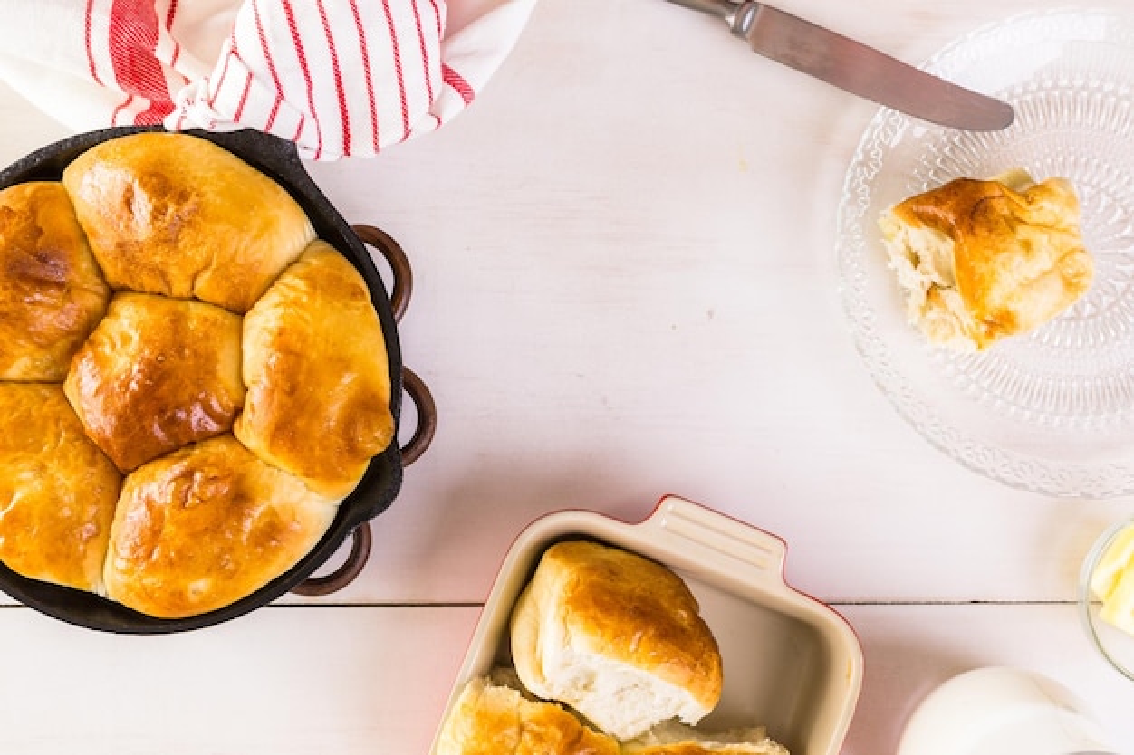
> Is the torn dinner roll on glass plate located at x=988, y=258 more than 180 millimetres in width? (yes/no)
no
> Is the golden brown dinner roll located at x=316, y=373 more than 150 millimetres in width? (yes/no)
no
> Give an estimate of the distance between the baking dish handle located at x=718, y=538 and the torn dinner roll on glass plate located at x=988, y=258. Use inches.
7.0 inches
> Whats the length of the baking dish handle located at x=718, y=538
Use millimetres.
64 millimetres
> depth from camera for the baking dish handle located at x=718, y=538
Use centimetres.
78.1 centimetres
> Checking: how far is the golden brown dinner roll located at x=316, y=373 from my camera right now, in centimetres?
71.5 centimetres
